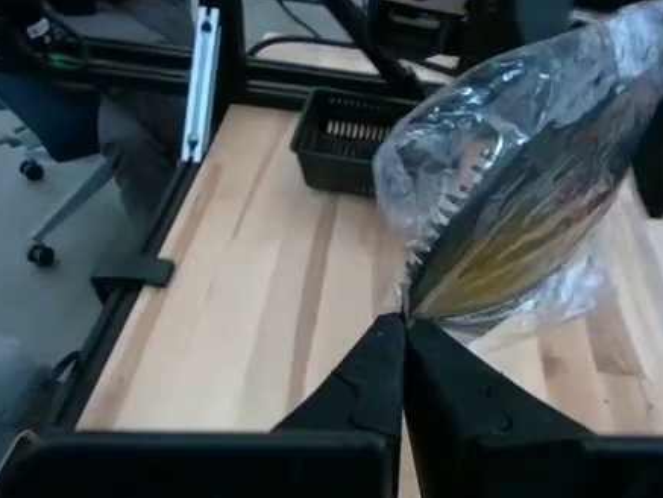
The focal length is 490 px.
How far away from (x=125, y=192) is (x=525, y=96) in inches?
37.71

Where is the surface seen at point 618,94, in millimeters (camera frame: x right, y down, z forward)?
(74, -40, 123)

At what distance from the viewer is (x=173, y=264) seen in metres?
0.410

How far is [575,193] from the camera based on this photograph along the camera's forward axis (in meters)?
0.126

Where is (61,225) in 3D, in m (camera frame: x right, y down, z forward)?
(-0.815, -0.071, 1.522)

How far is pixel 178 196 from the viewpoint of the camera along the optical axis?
47.0 cm

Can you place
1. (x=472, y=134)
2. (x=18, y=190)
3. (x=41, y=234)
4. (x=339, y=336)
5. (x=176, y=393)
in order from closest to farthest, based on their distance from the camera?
(x=472, y=134)
(x=176, y=393)
(x=339, y=336)
(x=41, y=234)
(x=18, y=190)

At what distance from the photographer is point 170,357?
0.361 m

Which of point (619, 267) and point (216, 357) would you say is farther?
point (619, 267)

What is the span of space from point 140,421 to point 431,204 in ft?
0.957

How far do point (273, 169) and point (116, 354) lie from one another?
9.12 inches

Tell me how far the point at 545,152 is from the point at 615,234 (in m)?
0.420

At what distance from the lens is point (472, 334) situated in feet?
0.422

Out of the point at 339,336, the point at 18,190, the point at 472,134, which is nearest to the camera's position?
the point at 472,134

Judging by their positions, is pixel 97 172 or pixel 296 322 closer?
pixel 296 322

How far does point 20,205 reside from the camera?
1566mm

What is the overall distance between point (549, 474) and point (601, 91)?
11.1cm

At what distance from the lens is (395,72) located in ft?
1.685

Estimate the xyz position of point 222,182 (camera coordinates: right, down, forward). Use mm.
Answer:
(-105, -64, 483)

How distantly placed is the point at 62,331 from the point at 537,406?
1.436 m

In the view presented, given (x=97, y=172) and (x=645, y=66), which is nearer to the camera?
(x=645, y=66)

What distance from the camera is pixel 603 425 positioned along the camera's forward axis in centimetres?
34.2

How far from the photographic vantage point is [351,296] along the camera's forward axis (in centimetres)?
40.4
